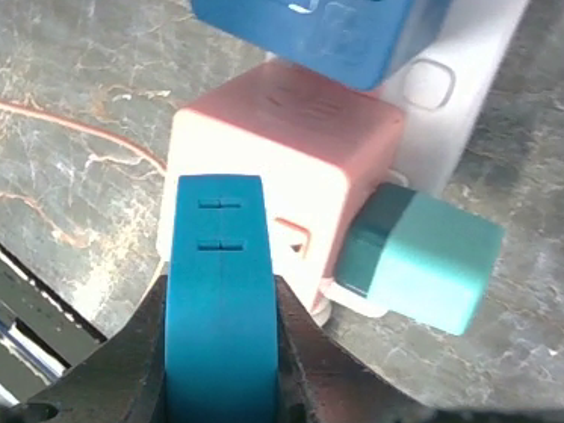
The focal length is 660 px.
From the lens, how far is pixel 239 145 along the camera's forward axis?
0.642 feet

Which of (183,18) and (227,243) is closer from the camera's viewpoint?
(227,243)

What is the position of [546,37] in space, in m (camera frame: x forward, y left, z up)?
(0.234, -0.091, 0.061)

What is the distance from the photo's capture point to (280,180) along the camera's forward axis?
0.637 feet

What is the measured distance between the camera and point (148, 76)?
1.000ft

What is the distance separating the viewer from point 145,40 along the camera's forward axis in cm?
29.7

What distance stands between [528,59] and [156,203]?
0.617 ft

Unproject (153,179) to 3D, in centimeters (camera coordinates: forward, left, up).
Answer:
(33.1, 6.6, 1.7)

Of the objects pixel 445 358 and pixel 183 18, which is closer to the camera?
pixel 183 18

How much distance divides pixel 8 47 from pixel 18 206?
0.098 m

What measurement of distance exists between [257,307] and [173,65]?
222 millimetres

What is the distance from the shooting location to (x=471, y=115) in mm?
228

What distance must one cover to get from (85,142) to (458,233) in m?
0.208

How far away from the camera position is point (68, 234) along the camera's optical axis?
0.375m

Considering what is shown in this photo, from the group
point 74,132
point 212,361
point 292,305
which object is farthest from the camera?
point 74,132

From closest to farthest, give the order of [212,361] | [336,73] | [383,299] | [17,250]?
1. [212,361]
2. [336,73]
3. [383,299]
4. [17,250]

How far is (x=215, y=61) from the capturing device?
0.288 meters

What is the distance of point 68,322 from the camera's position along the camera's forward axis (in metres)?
0.410

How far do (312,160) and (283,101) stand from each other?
0.035 m

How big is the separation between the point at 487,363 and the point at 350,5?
19.6 cm

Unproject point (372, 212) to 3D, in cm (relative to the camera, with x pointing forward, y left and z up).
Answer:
(21.2, -2.8, 0.0)

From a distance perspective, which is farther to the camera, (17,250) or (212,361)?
(17,250)

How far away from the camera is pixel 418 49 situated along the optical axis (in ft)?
0.628
